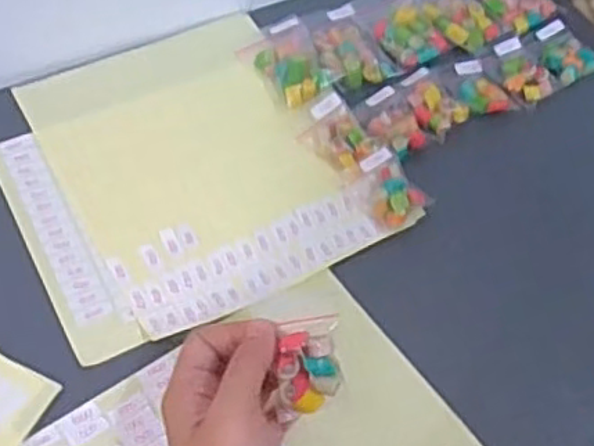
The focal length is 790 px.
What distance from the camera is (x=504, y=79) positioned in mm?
521

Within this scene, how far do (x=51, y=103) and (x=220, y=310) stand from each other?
0.613ft

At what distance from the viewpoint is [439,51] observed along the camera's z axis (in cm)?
53.2

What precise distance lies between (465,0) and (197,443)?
38.1 cm

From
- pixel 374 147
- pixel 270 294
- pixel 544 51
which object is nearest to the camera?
pixel 270 294

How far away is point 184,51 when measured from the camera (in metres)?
0.546

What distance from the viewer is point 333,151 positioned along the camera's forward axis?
480mm

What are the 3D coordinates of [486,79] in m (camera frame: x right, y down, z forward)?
(0.124, -0.093, 0.517)

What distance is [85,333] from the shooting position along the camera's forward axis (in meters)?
0.417

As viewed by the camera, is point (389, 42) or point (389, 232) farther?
point (389, 42)

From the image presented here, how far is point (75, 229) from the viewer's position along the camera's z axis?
1.505 ft

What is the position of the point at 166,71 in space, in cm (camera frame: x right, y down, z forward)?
(-8.4, -9.8, 53.4)

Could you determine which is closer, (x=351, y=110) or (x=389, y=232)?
(x=389, y=232)

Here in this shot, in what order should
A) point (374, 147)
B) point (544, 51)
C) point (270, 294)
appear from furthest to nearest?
point (544, 51)
point (374, 147)
point (270, 294)

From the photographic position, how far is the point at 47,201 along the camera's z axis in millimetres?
470

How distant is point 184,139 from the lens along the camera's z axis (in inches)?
19.60

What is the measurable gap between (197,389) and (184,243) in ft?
0.446

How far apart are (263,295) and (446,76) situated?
0.652ft

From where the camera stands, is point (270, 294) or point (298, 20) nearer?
point (270, 294)

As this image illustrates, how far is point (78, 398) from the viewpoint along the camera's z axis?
397mm

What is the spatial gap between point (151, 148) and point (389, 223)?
153 mm

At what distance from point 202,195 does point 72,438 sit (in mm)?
158

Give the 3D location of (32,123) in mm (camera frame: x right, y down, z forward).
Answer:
(-161, -59, 501)
